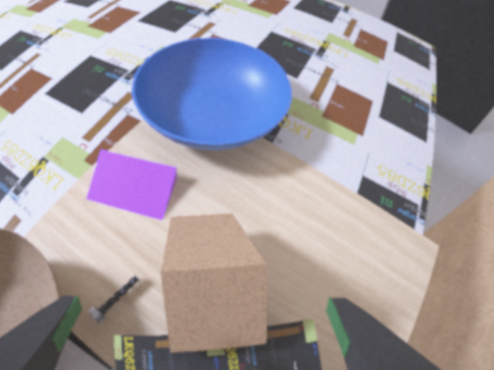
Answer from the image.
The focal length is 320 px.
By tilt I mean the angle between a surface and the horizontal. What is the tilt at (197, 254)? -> 52°
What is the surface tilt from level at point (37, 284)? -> 34°
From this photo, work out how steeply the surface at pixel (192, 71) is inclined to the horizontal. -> 36°
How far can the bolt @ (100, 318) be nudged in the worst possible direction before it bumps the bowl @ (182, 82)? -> 124 mm
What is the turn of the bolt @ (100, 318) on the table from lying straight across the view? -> 51°
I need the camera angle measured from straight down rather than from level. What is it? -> 32°
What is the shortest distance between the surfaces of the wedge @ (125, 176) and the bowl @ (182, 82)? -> 22 mm
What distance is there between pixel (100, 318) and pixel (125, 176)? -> 136 mm
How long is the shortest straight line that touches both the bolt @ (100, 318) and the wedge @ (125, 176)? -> 58 mm
